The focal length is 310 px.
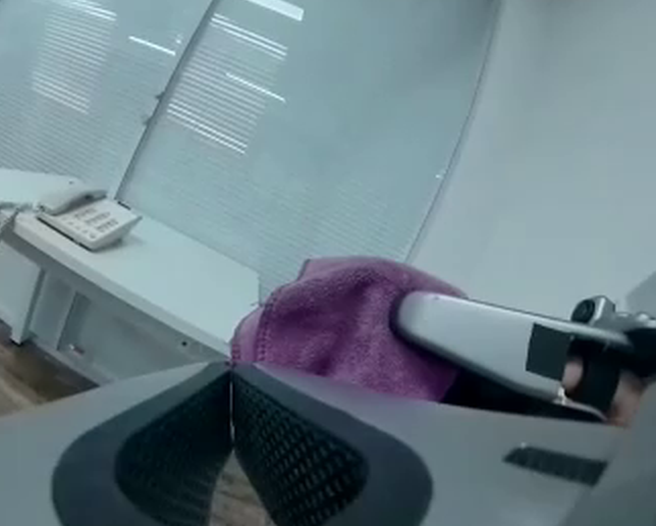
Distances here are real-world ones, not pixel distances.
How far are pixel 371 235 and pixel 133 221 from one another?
80.2 cm

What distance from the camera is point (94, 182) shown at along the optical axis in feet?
2.92

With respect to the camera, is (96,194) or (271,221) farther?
(271,221)

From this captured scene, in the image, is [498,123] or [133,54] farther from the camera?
[498,123]

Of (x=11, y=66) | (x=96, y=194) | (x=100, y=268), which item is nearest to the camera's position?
(x=100, y=268)

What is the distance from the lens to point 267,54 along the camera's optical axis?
0.94 meters

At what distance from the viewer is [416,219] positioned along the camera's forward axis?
1.16 meters

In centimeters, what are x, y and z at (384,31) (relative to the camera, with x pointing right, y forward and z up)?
(26.2, 100.2, 85.2)

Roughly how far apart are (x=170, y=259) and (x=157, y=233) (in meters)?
0.21

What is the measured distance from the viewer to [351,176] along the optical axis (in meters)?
1.08

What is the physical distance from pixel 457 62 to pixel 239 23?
86.3cm

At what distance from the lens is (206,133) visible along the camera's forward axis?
95.5 cm

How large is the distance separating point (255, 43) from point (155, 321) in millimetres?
1005

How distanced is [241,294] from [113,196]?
653mm

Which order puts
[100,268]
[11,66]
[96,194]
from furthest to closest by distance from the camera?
[11,66] > [96,194] > [100,268]

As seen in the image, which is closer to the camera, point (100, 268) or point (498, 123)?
point (100, 268)

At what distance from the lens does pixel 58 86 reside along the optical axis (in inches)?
30.23

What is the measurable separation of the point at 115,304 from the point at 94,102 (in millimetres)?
919

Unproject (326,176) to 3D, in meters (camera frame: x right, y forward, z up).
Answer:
(0.003, 1.067, 0.301)

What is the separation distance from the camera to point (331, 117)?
102.7 centimetres

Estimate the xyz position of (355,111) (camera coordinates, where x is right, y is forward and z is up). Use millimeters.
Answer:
(118, 1040, 533)

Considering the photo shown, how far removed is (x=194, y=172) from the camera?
0.98m

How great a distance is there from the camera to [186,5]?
2.692ft
